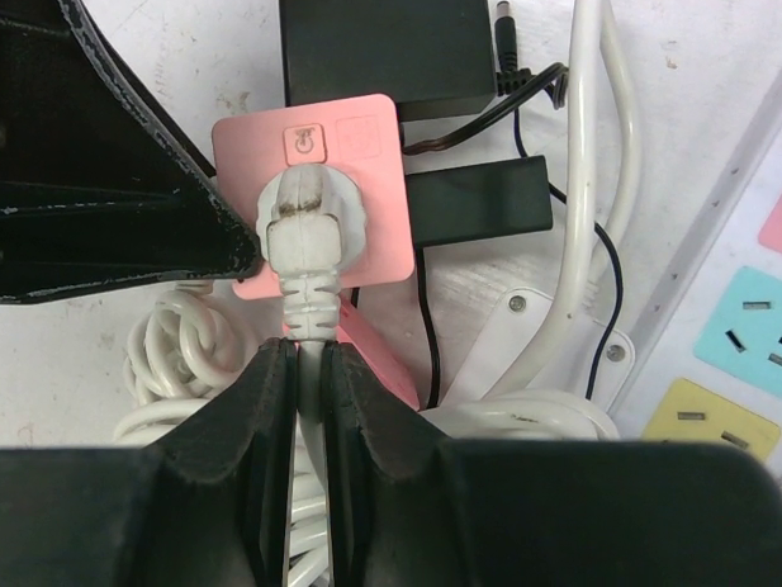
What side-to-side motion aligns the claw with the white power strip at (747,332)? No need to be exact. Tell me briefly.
14 centimetres right or so.
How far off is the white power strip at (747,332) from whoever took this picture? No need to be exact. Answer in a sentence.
The white power strip at (747,332) sits about 18 centimetres away.
